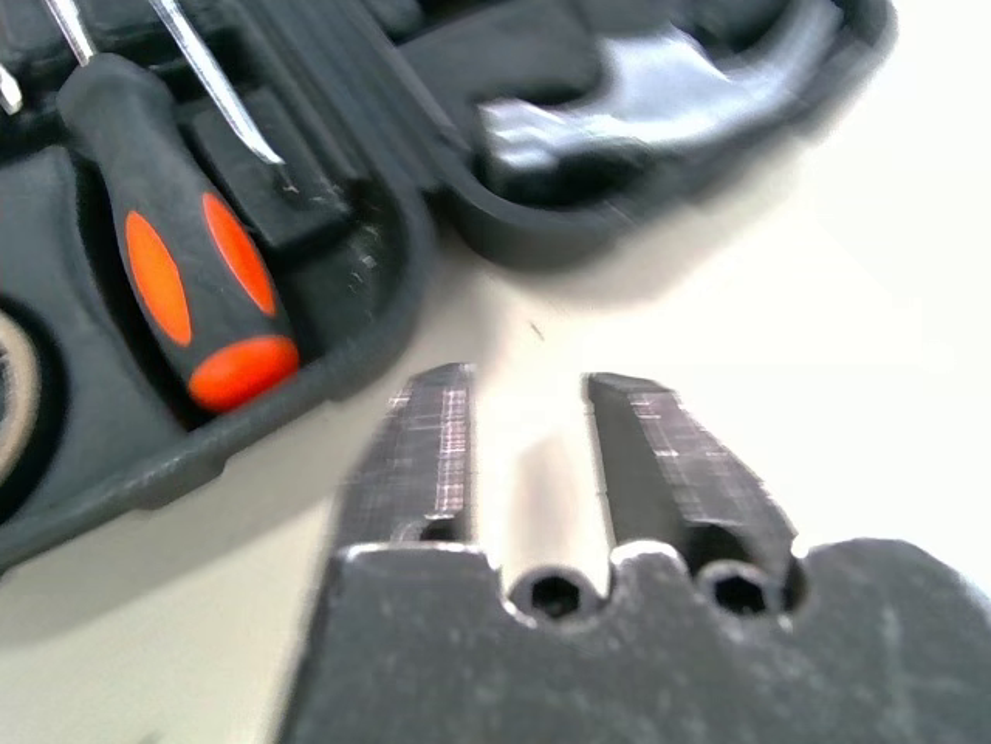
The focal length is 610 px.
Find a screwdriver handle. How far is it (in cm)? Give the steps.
Position in the image: (188, 281)
Edge pixels: (121, 253), (225, 201)
Apparent span = sqrt((225 - 121)^2 + (253 - 201)^2) = 116 px
Actual span: about 2.5 cm
Distance from the camera = focal length * actual span / apparent span = 610 * 2.5 / 116 = 13.1 cm
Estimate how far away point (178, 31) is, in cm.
15.5
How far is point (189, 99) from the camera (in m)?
0.156
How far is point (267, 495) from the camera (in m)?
0.124
